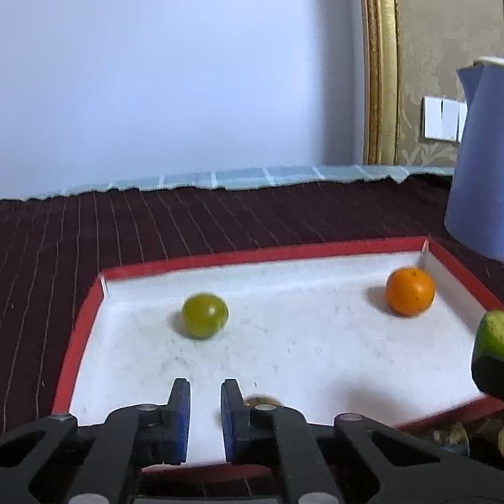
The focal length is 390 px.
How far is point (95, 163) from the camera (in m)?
0.912
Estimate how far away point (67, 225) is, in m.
0.511
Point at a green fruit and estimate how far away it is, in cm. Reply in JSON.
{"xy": [203, 311], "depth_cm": 28.6}
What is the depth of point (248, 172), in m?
0.651
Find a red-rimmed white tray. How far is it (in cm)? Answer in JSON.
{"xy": [311, 337], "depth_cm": 28.8}
